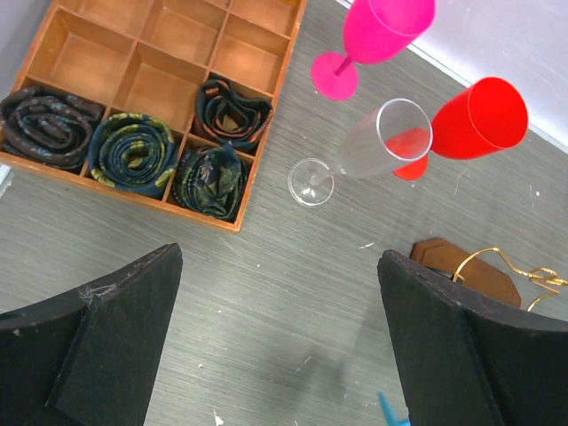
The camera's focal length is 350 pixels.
How much farther forward along the approach axis is the pink goblet than the fingertips? (in mm)
~284 mm
Horizontal alignment with the pink goblet requires moving which way, left or right?
right
